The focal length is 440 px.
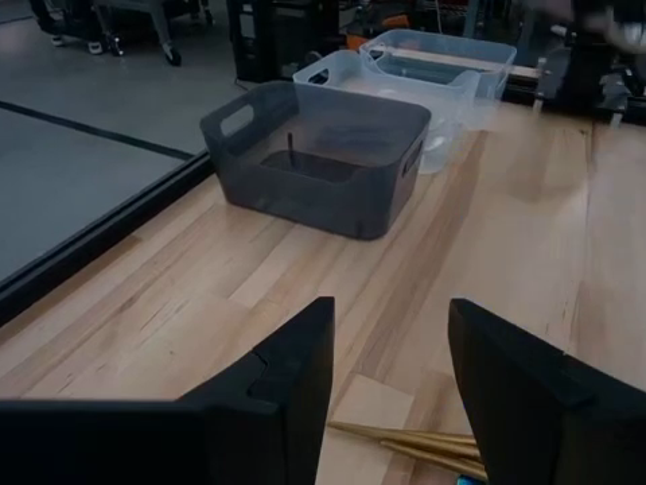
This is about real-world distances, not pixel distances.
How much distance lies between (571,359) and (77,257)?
396mm

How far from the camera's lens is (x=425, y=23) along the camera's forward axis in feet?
9.25

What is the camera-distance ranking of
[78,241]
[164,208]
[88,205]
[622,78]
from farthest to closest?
[88,205] > [622,78] > [164,208] > [78,241]

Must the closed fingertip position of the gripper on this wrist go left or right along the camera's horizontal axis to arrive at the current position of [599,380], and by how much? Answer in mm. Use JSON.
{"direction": "right", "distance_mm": 23}

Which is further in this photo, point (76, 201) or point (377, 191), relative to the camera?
point (76, 201)

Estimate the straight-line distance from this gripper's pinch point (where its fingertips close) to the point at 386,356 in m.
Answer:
0.20

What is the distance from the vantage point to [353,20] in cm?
300.1

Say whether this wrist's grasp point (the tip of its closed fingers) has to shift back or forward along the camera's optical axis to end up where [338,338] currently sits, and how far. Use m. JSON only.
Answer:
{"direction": "forward", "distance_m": 0.206}

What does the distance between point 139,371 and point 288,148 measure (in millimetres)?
316

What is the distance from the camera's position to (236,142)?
1.505 feet

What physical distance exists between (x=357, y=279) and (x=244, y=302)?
92mm

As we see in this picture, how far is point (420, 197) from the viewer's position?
45.3 centimetres

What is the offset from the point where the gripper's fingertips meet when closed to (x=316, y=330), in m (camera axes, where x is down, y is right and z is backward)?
(-0.003, -0.020, 0.024)

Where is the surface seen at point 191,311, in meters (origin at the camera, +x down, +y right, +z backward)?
(0.053, -0.099, -0.340)

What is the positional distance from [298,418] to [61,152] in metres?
2.72

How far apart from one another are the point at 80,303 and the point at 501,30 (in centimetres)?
371.5

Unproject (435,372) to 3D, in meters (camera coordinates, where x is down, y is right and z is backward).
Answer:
(0.088, 0.076, -0.289)

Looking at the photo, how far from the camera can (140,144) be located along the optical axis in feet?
7.94

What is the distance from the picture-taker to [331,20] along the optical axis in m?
2.93

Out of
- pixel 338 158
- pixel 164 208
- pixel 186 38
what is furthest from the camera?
pixel 186 38

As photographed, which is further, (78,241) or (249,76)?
(249,76)

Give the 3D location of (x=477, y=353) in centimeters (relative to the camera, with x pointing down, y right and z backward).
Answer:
(2.2, 3.1, -8.4)

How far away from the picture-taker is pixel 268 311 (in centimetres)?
33.7

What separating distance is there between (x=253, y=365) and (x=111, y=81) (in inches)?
142.97

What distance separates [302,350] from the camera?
0.07m

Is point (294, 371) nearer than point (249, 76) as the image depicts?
Yes

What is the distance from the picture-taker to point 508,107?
63.4cm
